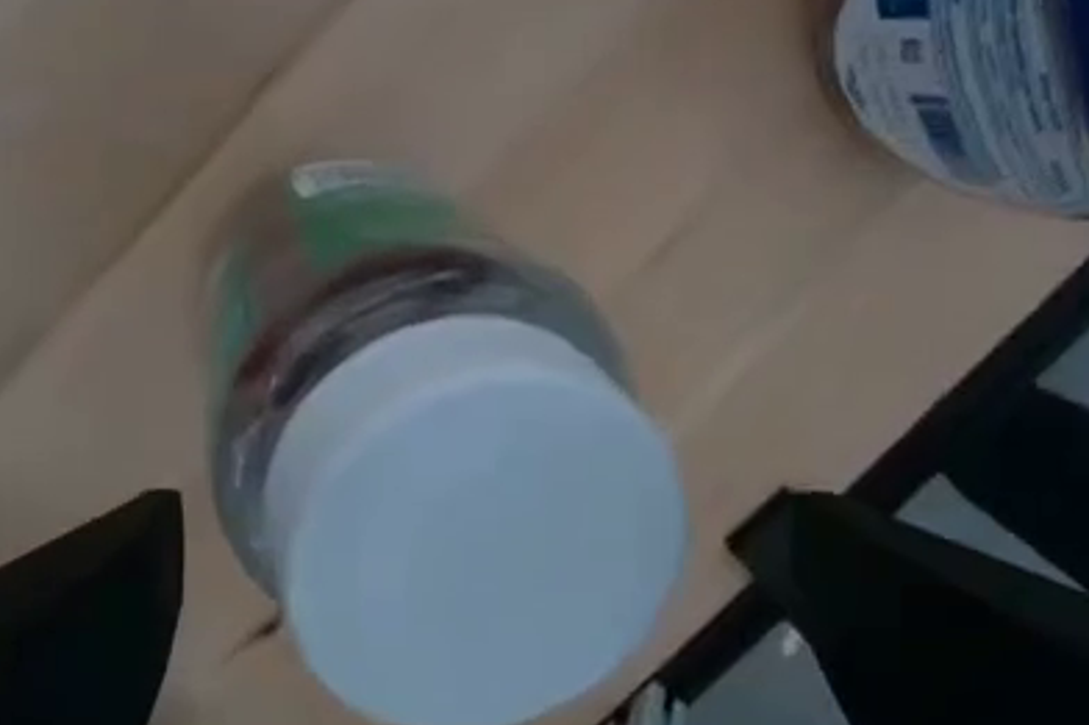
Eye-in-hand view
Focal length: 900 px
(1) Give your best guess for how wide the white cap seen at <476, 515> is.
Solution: 2.0 inches.
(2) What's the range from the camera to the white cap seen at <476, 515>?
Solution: 4.2 inches.
